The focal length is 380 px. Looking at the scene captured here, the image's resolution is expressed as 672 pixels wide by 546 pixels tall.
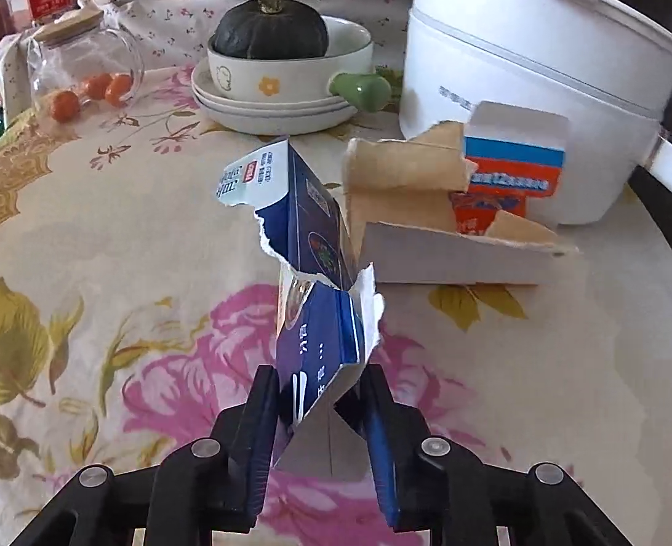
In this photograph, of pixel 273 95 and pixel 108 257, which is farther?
pixel 273 95

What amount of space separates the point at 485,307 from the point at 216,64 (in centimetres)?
27.3

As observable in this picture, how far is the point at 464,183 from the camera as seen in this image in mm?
191

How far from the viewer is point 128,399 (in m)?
0.163

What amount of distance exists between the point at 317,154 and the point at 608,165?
0.735 feet

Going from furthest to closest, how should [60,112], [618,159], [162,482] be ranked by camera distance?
1. [60,112]
2. [618,159]
3. [162,482]

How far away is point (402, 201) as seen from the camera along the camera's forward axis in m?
0.202

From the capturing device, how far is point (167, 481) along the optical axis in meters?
0.063

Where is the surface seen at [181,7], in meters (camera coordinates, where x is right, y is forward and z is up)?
(-0.197, 0.376, 0.351)

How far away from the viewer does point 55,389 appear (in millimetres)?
159

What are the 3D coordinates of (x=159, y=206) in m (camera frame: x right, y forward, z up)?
(-0.129, 0.253, 0.049)

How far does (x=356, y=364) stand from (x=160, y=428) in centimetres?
11.6

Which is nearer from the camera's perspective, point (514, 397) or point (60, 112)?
point (514, 397)

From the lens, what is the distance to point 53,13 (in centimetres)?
40.3

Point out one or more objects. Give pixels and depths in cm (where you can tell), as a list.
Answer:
- glass jar (84, 69)
- white electric pot (533, 93): 18.2 cm
- dark squash (268, 29): 25.7 cm

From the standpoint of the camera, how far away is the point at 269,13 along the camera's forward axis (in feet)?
0.859

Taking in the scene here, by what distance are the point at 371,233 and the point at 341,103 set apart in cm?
16.6

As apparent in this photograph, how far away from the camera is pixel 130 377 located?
0.170 meters
